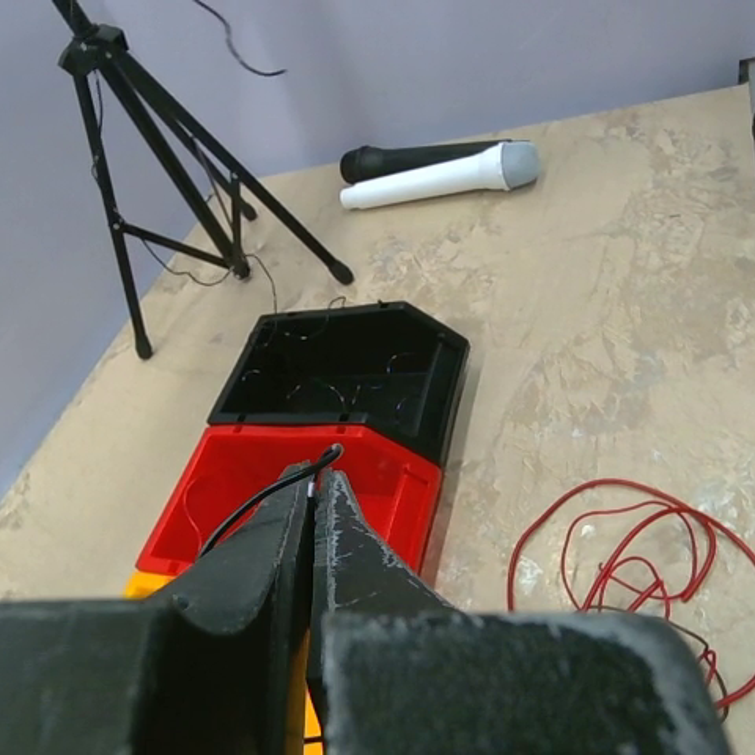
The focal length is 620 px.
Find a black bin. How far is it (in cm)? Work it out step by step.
Pixel: (376, 365)
Endpoints: (242, 351), (460, 390)
Size in the image = sqrt((460 - 242)^2 + (390 - 351)^2) = 221 px
Physical size ≈ 18.5 cm
Distance = focal length * physical size / size in the image = 620 * 18.5 / 221 = 51.9 cm
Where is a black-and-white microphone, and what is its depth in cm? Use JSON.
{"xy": [505, 165], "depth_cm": 63.1}
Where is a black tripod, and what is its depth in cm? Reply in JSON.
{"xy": [96, 47], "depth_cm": 52.9}
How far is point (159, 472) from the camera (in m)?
0.586
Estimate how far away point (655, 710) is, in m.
0.030
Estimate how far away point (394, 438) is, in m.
0.425
